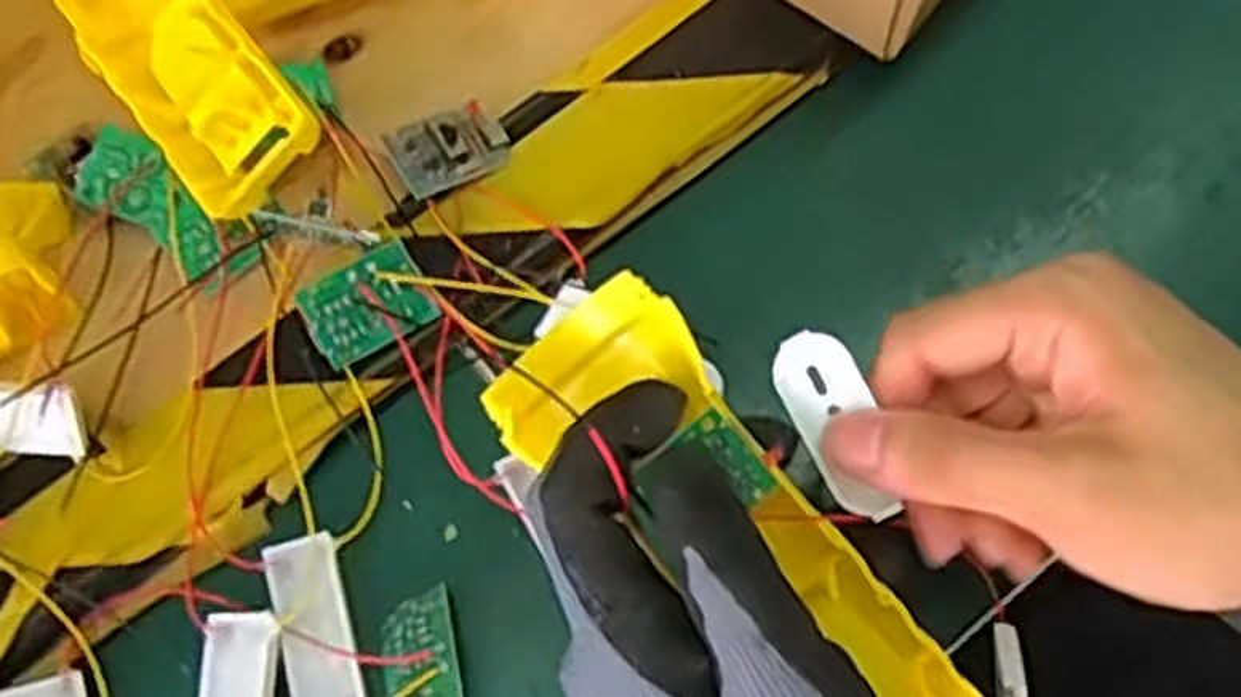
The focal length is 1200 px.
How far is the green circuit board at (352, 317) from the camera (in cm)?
34.9
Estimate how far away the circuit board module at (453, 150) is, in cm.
36.8
